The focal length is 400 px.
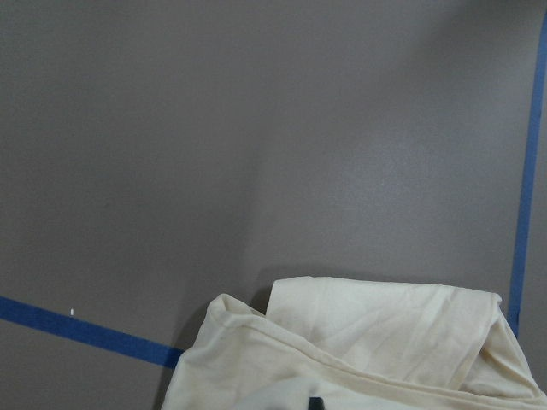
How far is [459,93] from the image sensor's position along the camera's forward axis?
0.293m

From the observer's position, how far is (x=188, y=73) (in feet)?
0.810

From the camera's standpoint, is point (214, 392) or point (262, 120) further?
point (262, 120)

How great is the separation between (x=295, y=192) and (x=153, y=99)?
0.335 ft

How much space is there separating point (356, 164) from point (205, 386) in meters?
0.160

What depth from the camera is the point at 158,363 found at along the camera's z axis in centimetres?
20.7

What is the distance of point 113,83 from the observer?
0.235 meters

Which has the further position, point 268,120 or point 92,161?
point 268,120

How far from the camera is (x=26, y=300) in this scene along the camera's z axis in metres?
0.199

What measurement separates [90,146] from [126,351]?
0.114 metres

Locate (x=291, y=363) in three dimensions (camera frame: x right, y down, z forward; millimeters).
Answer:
(9, 79, 202)

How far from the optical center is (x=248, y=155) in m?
0.244

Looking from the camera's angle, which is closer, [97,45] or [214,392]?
[214,392]

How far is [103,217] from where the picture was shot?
8.53 inches

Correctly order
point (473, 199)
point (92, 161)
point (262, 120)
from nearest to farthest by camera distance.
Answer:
point (92, 161) → point (262, 120) → point (473, 199)

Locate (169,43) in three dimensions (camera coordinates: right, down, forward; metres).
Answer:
(-0.065, -0.102, 0.248)

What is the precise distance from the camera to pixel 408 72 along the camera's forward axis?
11.29 inches

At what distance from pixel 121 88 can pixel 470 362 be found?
10.19 inches

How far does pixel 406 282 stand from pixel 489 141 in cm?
12.7

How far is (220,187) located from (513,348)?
0.668 ft

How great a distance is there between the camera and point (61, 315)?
0.661 feet

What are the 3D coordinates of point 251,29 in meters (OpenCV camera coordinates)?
(-0.015, -0.118, 0.264)

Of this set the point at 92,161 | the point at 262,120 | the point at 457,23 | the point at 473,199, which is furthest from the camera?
the point at 457,23
